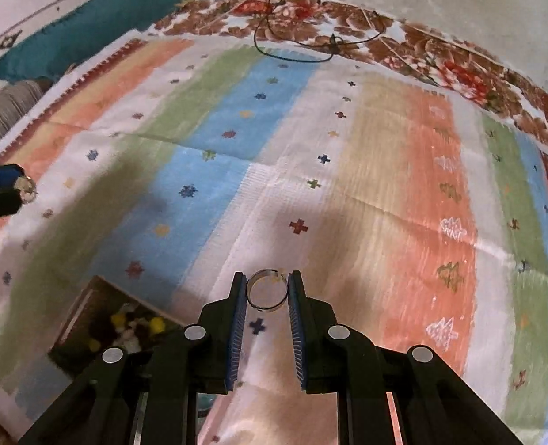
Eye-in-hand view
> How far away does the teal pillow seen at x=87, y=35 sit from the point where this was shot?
Around 51.7 cm.
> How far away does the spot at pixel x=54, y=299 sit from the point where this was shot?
Around 22.5 cm.
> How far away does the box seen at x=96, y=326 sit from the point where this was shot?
Around 19.5 cm.
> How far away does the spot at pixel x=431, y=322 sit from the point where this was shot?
Around 23.4 cm.
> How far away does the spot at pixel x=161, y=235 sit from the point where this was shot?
Around 28.4 cm.
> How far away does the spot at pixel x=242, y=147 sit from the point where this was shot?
Around 35.8 cm.
